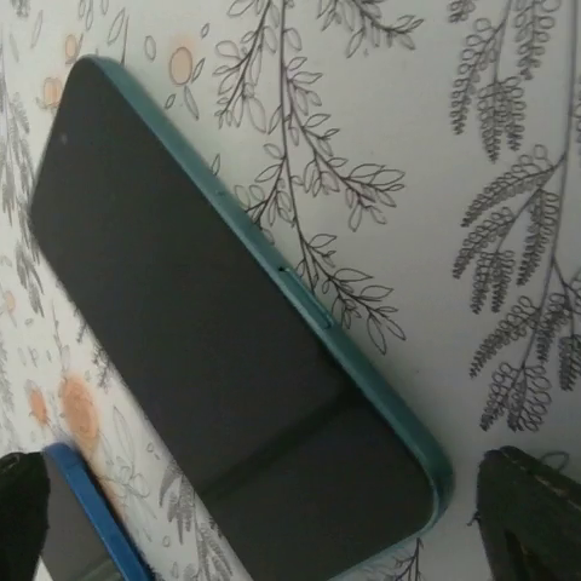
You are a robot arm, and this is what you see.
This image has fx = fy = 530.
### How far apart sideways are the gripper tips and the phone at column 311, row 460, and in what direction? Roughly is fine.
0.01 m to the right

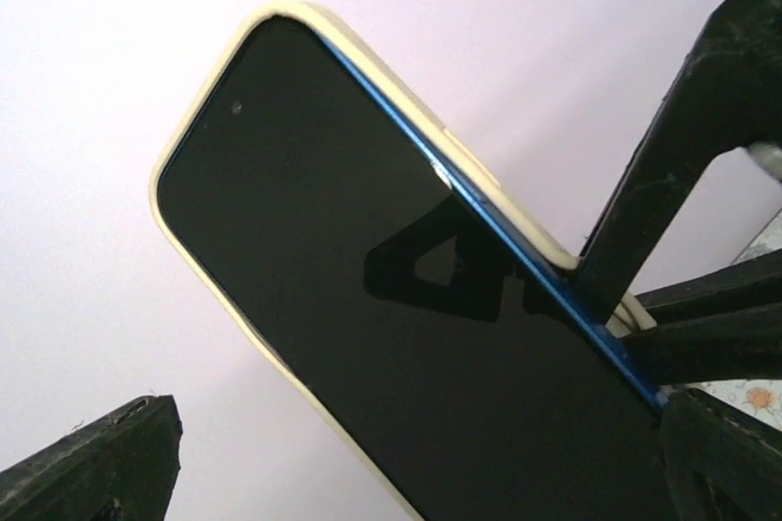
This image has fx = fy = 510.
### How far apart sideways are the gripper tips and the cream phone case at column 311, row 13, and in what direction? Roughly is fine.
0.02 m to the left

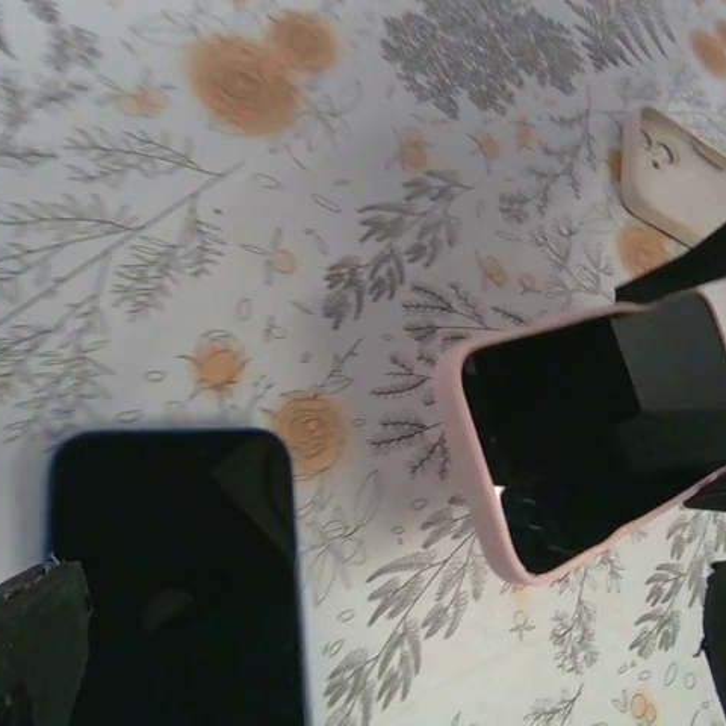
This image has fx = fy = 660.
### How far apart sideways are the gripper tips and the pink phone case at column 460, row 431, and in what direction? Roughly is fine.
0.02 m to the right

